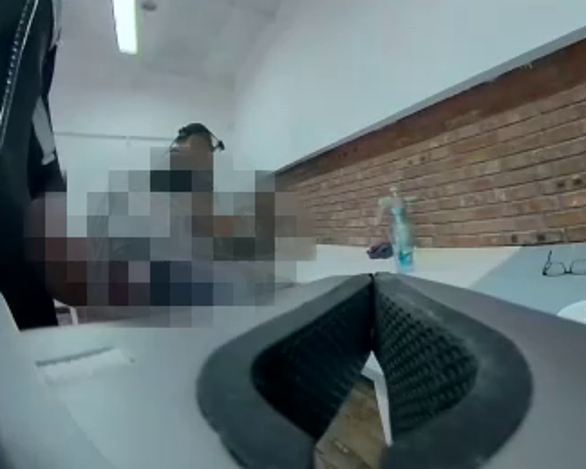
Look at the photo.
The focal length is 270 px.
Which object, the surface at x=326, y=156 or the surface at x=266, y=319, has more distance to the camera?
the surface at x=326, y=156
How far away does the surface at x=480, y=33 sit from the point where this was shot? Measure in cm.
63.5 centimeters
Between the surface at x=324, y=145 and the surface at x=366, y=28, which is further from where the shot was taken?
the surface at x=324, y=145
